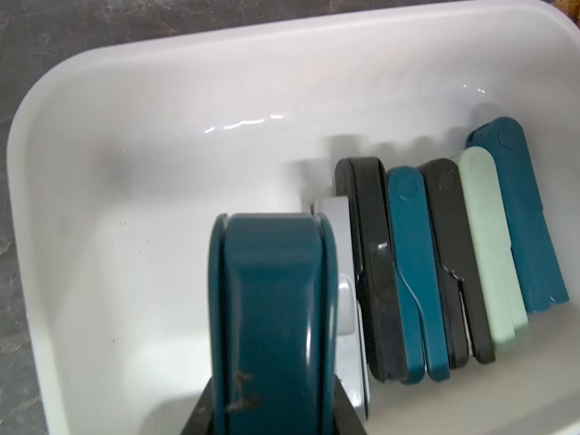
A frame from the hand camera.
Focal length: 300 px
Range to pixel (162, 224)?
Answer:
20.4 cm
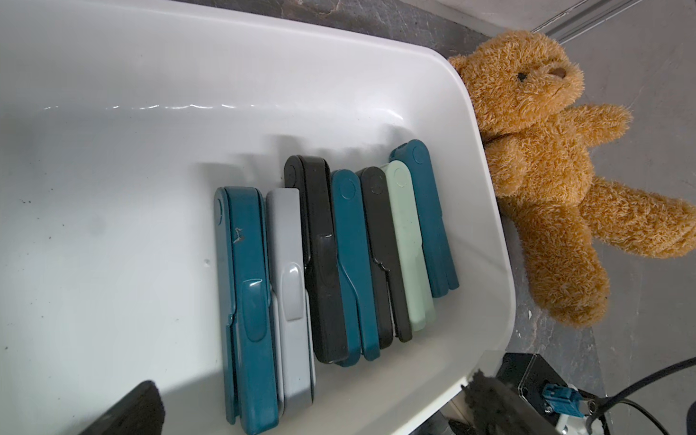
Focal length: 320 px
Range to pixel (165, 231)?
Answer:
19.3 cm
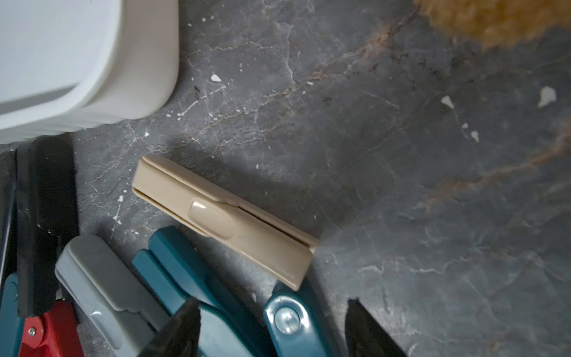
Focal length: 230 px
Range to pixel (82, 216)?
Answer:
20.9 cm
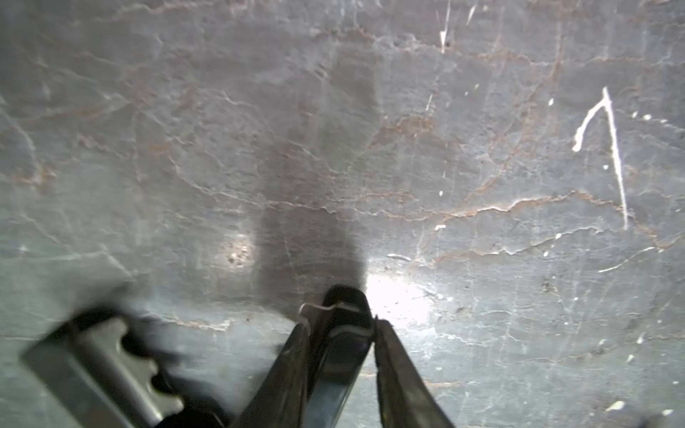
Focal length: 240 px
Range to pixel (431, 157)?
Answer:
9.8 cm
